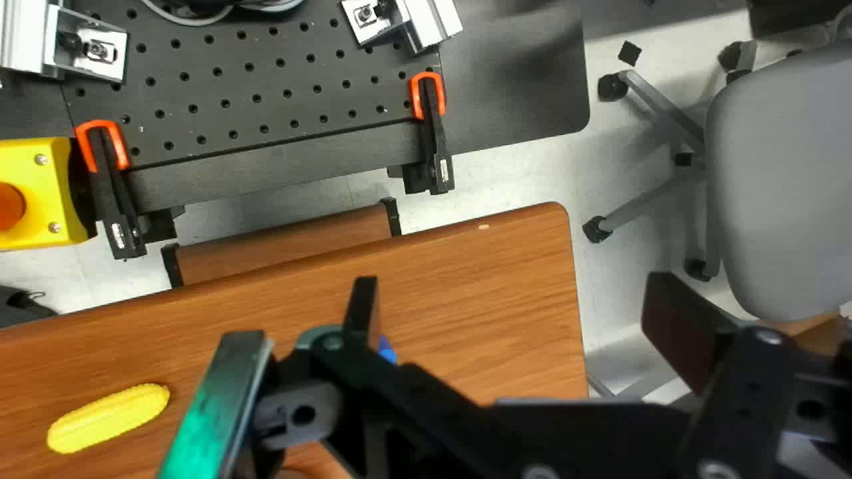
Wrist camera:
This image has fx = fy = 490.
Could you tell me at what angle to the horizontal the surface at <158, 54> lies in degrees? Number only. 1
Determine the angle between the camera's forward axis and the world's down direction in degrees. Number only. 17
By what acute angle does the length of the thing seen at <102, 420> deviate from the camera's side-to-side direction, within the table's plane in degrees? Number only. 16
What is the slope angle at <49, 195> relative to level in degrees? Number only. 2
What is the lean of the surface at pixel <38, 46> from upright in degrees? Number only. 89
